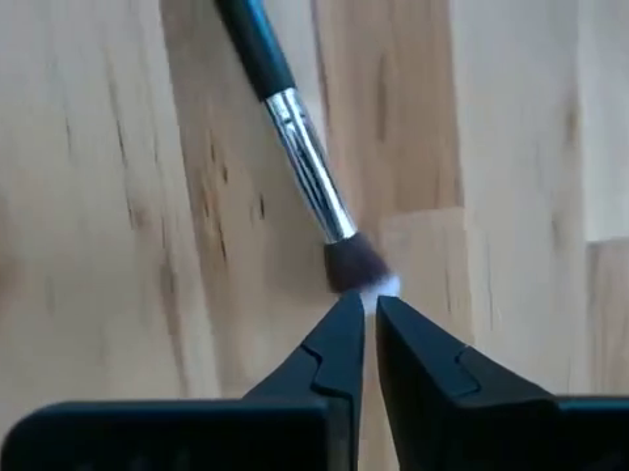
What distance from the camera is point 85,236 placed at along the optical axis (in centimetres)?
12.8

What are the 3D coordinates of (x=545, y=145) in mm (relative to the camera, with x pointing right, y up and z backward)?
(76, 30, -137)

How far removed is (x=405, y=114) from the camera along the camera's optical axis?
0.132m

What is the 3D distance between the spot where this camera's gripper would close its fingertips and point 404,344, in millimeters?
31

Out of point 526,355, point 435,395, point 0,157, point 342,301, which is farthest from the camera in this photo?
point 526,355

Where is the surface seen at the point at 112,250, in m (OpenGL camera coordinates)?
(-0.060, -0.004, -0.129)

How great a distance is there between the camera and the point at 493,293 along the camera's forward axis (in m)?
0.141

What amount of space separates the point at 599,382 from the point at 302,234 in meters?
0.121

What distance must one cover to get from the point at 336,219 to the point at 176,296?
54 mm

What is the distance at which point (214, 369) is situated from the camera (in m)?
0.136

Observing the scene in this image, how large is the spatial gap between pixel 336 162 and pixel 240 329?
60 millimetres

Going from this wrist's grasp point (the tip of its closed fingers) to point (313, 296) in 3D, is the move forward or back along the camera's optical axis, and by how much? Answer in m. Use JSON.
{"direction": "forward", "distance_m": 0.027}

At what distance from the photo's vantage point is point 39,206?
4.95 inches

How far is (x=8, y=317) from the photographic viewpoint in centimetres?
12.8

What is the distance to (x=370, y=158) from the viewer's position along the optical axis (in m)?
0.132

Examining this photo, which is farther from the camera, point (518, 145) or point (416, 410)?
point (518, 145)

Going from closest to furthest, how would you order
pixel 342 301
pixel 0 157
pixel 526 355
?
pixel 342 301 → pixel 0 157 → pixel 526 355

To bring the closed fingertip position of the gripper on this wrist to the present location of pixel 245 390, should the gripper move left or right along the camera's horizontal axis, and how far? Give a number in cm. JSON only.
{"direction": "left", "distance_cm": 3.8}

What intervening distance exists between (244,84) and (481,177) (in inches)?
3.13

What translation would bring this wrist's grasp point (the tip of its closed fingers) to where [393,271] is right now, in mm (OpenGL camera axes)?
(10, 7, -29)

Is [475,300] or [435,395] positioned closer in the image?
[435,395]

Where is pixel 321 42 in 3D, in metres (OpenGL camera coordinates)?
(0.002, 0.058, -0.127)

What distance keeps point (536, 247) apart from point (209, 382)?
4.58 inches

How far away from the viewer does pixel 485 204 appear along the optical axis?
0.450 feet

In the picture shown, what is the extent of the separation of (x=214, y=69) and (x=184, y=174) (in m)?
0.032

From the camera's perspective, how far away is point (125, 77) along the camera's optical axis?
124 mm

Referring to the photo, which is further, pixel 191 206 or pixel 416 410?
pixel 191 206
